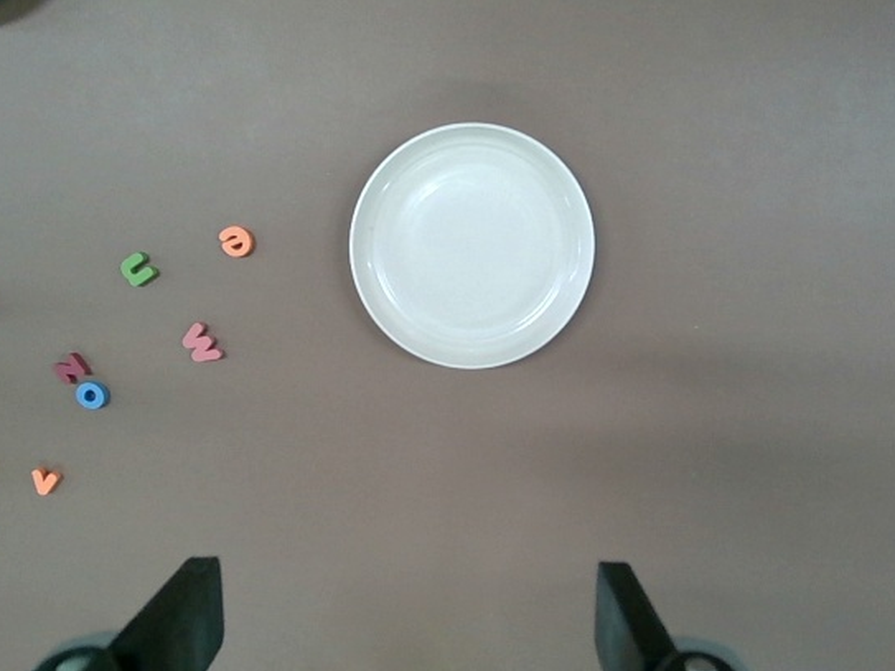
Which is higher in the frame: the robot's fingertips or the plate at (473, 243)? the plate at (473, 243)
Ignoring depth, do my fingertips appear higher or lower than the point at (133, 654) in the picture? higher
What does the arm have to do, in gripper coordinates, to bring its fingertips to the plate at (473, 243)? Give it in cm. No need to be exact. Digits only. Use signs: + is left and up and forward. -3, 10, 39
